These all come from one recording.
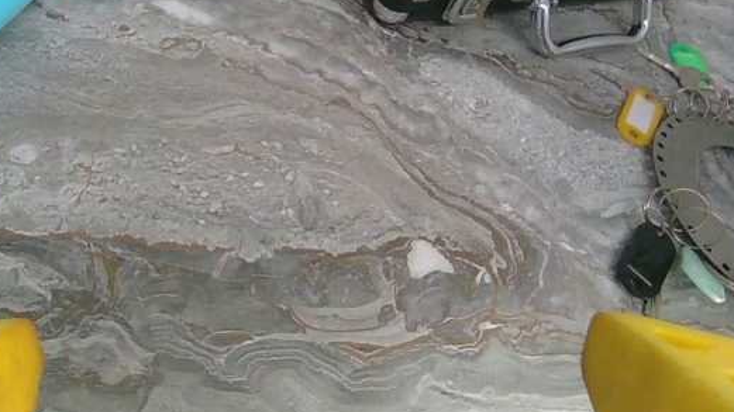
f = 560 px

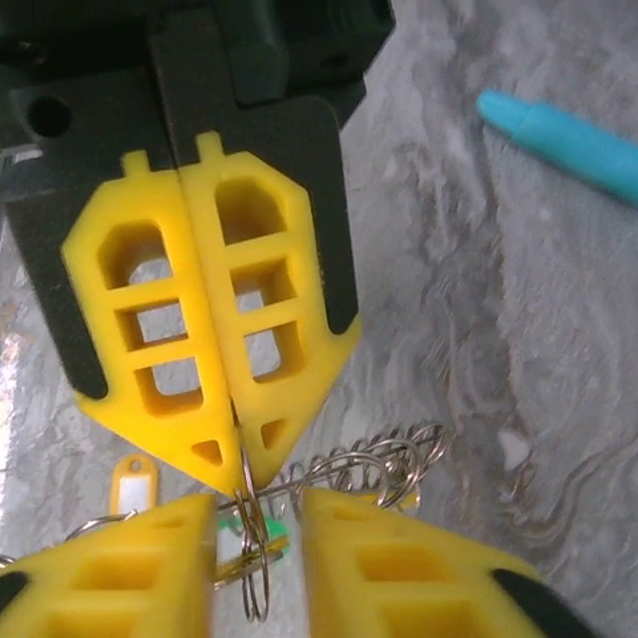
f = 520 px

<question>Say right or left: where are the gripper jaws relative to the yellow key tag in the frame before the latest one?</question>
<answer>left</answer>
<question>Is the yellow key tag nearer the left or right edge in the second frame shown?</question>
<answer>left</answer>
